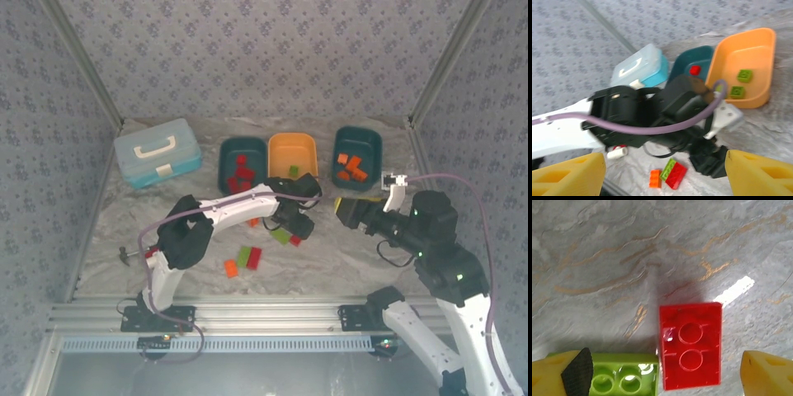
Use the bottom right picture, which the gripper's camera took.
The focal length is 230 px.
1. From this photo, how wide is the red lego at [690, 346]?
Approximately 3.2 centimetres.
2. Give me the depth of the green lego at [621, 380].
The camera is 13.2 centimetres from the green lego at [621, 380].
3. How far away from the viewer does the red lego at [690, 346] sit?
12.2 centimetres.
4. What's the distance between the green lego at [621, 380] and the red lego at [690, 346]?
Around 4.5 centimetres.
